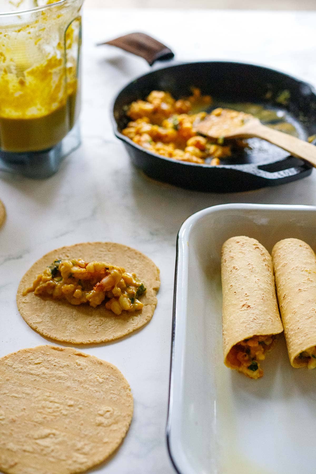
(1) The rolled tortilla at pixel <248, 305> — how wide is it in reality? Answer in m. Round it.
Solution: 0.05 m
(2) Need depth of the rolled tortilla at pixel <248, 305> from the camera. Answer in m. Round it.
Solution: 0.60 m from the camera.
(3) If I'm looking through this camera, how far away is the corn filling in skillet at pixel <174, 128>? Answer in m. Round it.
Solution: 0.85 m.
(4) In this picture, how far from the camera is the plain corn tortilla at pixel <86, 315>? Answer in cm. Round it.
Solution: The plain corn tortilla at pixel <86, 315> sits about 65 cm away.
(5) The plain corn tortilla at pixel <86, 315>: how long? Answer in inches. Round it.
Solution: Estimated 5 in.
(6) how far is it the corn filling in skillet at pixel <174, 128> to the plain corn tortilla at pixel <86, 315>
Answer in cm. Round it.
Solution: roughly 31 cm
